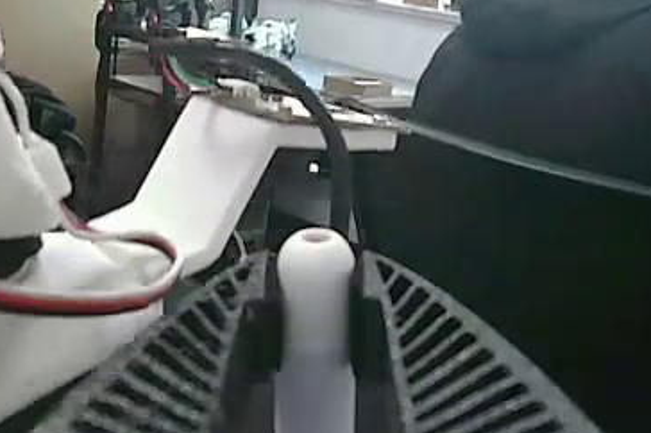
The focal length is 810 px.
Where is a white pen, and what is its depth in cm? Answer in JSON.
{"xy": [313, 392], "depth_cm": 13.0}
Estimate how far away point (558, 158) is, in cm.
68.5
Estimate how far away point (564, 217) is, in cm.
67.1
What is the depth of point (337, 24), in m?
2.930
